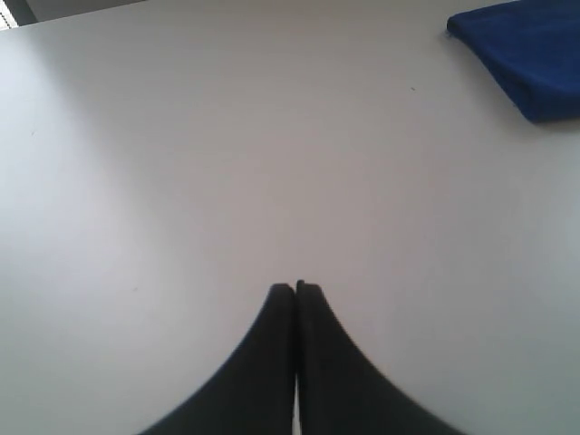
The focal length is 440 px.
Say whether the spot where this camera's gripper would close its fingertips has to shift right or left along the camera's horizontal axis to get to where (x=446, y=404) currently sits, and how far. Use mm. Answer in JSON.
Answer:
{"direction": "right", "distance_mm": 72}

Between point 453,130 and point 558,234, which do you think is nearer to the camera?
point 558,234

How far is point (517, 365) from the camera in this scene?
218 millimetres

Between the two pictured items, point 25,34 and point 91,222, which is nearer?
point 91,222

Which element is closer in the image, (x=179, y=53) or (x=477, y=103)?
(x=477, y=103)

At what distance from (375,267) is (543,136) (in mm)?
174

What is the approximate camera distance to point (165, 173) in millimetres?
376

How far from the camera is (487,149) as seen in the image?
33.3 centimetres

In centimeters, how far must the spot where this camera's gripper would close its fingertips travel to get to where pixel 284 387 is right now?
4.7

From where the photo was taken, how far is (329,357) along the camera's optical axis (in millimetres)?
80

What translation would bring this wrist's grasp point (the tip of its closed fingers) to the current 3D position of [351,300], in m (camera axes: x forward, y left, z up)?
(0.138, -0.035, -0.028)

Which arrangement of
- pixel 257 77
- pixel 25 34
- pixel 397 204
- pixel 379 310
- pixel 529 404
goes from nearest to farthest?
1. pixel 529 404
2. pixel 379 310
3. pixel 397 204
4. pixel 257 77
5. pixel 25 34

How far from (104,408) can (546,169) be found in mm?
310

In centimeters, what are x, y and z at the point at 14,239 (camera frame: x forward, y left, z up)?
(34.3, 20.9, -3.2)

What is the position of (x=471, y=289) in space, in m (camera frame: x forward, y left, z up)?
(0.252, -0.103, -0.052)

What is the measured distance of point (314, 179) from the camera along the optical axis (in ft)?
1.11

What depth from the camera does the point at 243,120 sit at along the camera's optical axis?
418mm

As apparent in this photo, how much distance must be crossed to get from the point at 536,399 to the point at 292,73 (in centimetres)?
36.0

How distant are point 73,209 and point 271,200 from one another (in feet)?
0.53

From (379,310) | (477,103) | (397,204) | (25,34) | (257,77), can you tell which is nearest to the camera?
(379,310)

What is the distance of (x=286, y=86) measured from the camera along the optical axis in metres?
0.45

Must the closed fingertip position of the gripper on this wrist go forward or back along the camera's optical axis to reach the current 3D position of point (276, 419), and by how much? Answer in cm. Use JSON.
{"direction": "back", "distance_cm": 5.7}

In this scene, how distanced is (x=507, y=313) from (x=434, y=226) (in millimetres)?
70

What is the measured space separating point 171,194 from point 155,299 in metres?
0.10

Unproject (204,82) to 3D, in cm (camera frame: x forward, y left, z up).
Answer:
(48.3, 9.1, 12.4)

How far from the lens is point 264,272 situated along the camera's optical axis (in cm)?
28.4

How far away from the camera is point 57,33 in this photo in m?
0.66
